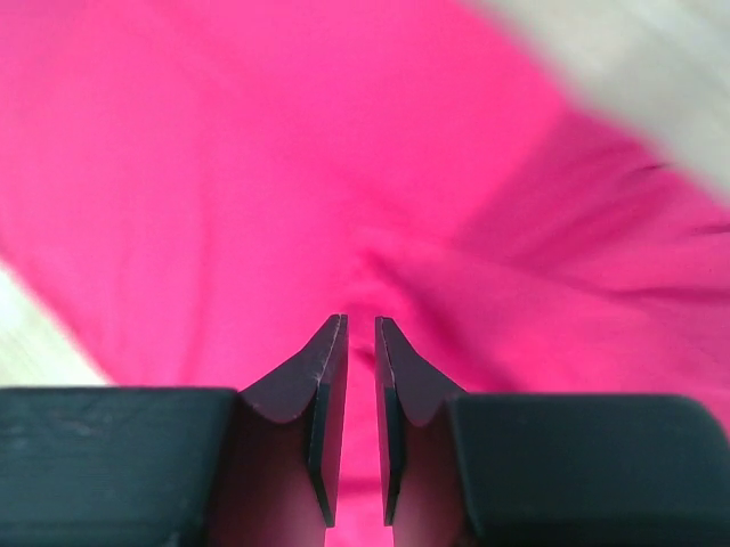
The difference in camera distance, the spot at pixel (90,107) minus the spot at pixel (529,349), is 5.7 cm.
Of the spot at pixel (576,49) and the spot at pixel (282,170), the lower depth value goes to the spot at pixel (576,49).
The image puts the spot at pixel (487,270) at a depth of 21.7 cm.
